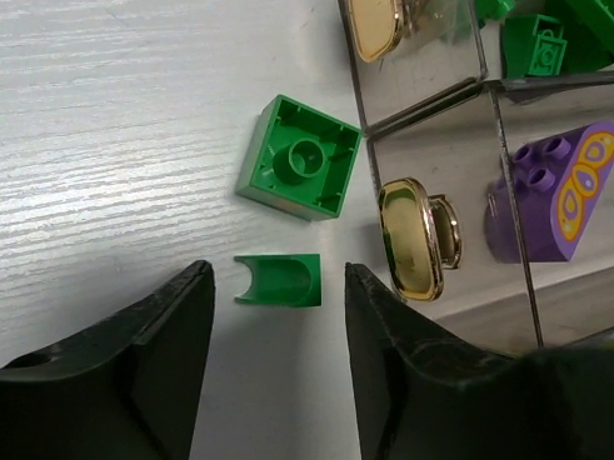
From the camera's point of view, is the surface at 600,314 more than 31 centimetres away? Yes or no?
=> No
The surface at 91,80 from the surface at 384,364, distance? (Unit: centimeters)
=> About 13.2 centimetres
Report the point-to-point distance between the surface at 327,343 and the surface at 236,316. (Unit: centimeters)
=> About 3.6 centimetres
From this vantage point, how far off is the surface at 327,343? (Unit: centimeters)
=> About 18.2 centimetres
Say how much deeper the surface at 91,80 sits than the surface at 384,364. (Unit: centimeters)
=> About 7.5 centimetres
